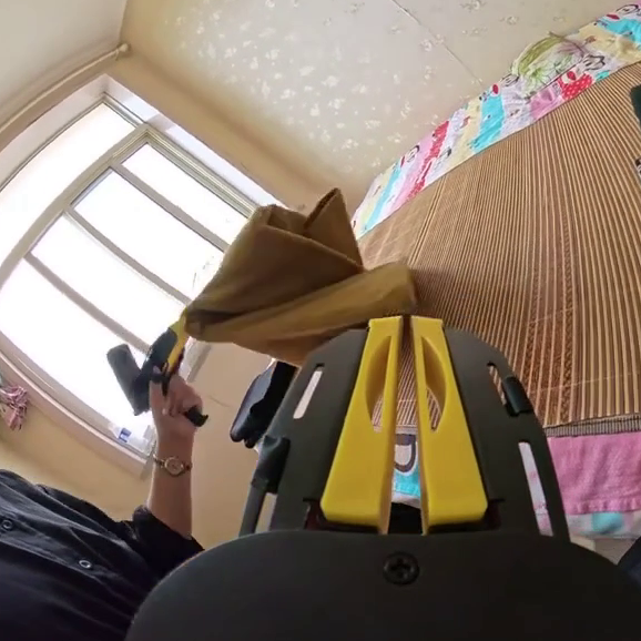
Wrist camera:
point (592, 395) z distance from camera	20.6 centimetres
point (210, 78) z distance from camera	173.4 centimetres
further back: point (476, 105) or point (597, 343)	point (476, 105)
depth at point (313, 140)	183.6 centimetres
